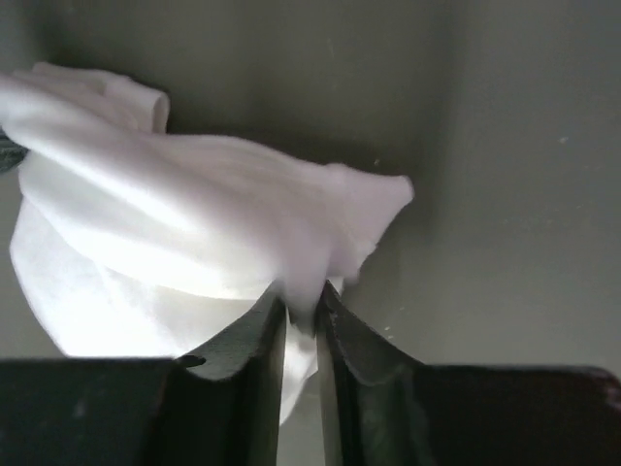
### What is the depth value of the spot at (427, 306)? [centimetres] No need to be exact. Tell me briefly.
18 cm or so.

### Relative to the camera, is the spot at (116, 364) farther off than the spot at (57, 270)? (Y/N)
N

### For this image, determine the depth of the spot at (41, 193). [centimetres] No need to be exact. Tell me briefly.
About 17 cm from the camera.

### camera to the spot at (344, 210) distance pls
[centimetres] No need to be exact. Tell me briefly.
The camera is 15 cm from the spot at (344, 210).

### Depth reading at the spot at (138, 128)? [centimetres] No need to be exact. Tell me briefly.
Looks like 17 cm.

### Depth of the spot at (67, 76) from the viewer? [centimetres] No need to be exact. Tell me briefly.
Estimated at 19 cm.

### In the actual world, the spot at (116, 364) is how far from the spot at (67, 76)? [centimetres] No need to be exact. Tell me briefly.
It comes to 21 cm.

### Measure the spot at (344, 210) to the spot at (41, 193), straight line. [centimetres] No need to be exact. Tell me briefly.
Somewhere around 13 cm.

